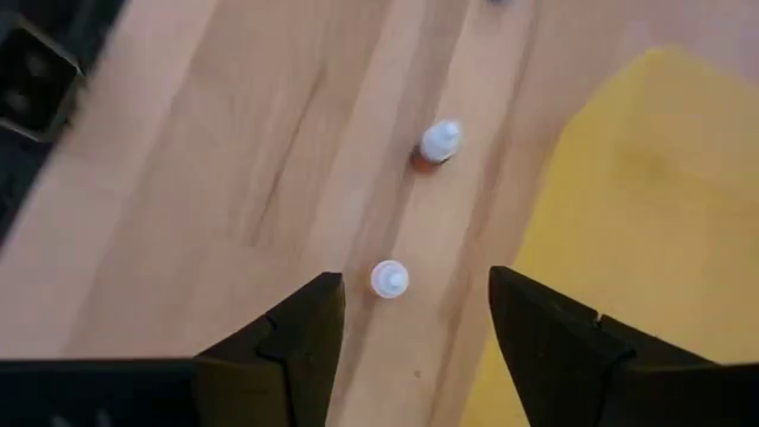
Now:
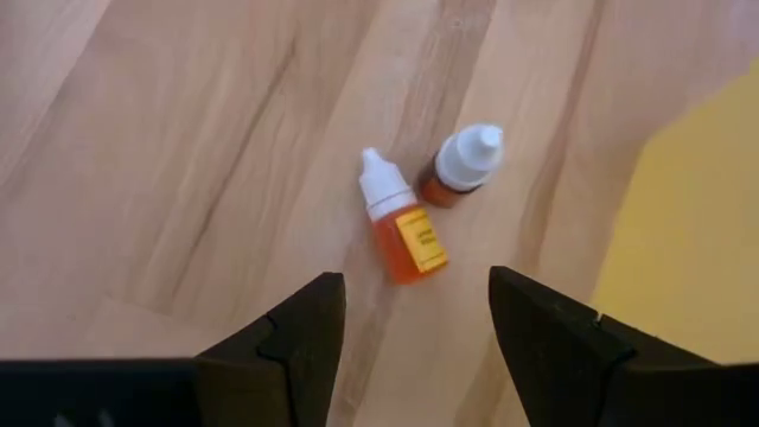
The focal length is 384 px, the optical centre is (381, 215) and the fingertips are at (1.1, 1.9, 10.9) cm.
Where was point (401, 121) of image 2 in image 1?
[397, 117]
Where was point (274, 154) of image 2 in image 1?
[315, 143]
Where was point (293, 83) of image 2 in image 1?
[325, 91]
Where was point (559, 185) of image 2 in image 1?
[503, 159]
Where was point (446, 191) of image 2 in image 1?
[427, 164]
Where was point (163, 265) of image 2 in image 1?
[248, 217]
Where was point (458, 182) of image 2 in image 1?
[434, 157]
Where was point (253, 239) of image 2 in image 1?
[304, 202]
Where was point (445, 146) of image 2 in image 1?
[426, 134]
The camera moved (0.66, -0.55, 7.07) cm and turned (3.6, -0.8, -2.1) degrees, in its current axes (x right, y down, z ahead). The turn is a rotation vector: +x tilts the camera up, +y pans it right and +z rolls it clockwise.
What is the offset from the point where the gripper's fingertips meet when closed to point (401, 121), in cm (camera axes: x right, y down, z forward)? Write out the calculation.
In image 1: (397, 117)
Lens distortion: small
Without the rotation = (397, 117) rotated by (-3.6, 0.8, 2.1) degrees = (405, 143)
Parallax in y = 143 - 121 = 22 px
Pixels from centre = 143 - 215 = -72 px
Depth = (focal length * move down - pixels from centre * move ahead) / parallax = (384 * (-0.55) - (-72) * 7.07) / 22 = (-211.2 - (-509.04)) / 22 = 297.84 / 22 = 13.5 cm
Right of the camera = (x - centre x) * depth / focal length = (401 - 381) * 13.5 / 384 = 0.7 cm
Down from the camera = (y - centre y) * depth / focal length = (121 - 215) * 13.5 / 384 = -3.3 cm
Offset = (right, down, depth) - fingertips = (0.7, -3.3, 13.5) - (1.1, 1.9, 10.9) = (-0.4, -5.2, 2.6) cm
Would closing now pinch that exact spot? no
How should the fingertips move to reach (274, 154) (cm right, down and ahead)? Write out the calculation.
In image 1: (315, 143)
Lens distortion: small
Without the rotation = (315, 143) rotated by (-3.6, 0.8, 2.1) degrees = (323, 166)
Parallax in x = 323 - 274 = 49 px
Pixels from centre = 323 - 381 = -58 px
Depth = (focal length * move right - pixels from centre * move ahead) / parallax = (384 * 0.66 - (-58) * 7.07) / 49 = (253.44 - (-410.06)) / 49 = 663.5 / 49 = 13.5 cm
Right of the camera = (x - centre x) * depth / focal length = (274 - 381) * 13.5 / 384 = -3.8 cm
Down from the camera = (y - centre y) * depth / focal length = (154 - 215) * 13.5 / 384 = -2.1 cm
Offset = (right, down, depth) - fingertips = (-3.8, -2.1, 13.5) - (1.1, 1.9, 10.9) = (-4.9, -4.0, 2.6) cm
Would closing now pinch that exact spot? no
